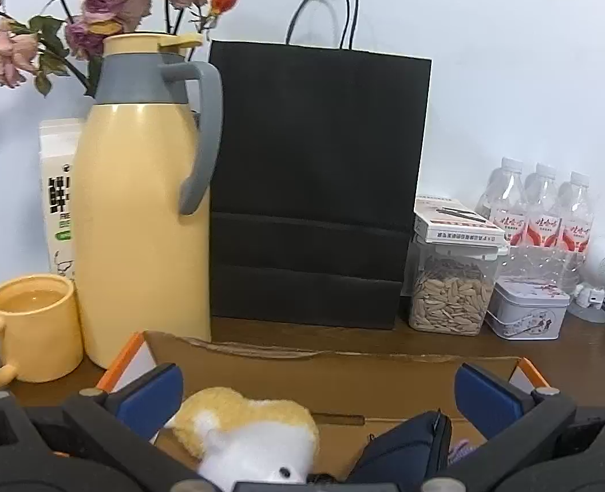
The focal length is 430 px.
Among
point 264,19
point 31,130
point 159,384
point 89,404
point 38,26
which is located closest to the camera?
point 89,404

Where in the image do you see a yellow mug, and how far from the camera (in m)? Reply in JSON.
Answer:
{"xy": [36, 331], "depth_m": 0.329}

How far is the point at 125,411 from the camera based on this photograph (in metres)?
0.10

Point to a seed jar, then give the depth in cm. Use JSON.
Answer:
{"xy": [454, 291], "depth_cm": 49.1}

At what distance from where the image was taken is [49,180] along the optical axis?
0.40 meters

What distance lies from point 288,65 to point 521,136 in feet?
1.18

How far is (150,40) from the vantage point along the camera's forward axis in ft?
1.04

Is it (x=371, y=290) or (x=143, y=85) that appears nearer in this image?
(x=143, y=85)

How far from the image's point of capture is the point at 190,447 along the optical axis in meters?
0.25

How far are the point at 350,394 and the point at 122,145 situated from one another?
280 mm

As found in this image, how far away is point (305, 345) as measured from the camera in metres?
0.48

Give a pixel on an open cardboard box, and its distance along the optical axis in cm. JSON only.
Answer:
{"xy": [323, 357], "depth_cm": 32.7}

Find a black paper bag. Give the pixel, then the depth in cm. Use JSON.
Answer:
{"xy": [317, 188], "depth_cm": 48.0}

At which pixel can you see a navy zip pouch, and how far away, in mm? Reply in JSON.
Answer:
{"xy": [408, 451], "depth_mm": 222}

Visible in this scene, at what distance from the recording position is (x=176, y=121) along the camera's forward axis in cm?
34.5

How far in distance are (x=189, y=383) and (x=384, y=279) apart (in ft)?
0.86

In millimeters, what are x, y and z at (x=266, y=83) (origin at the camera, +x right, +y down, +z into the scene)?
(-41, -181, 455)

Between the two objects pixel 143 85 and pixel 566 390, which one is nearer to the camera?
pixel 143 85

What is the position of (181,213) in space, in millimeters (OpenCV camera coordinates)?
(-102, -27, 351)

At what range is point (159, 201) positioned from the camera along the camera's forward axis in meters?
0.34

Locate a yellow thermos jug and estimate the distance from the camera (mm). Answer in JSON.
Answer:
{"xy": [139, 222], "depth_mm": 340}

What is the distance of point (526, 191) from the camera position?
571 millimetres

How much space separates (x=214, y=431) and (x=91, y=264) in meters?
0.19
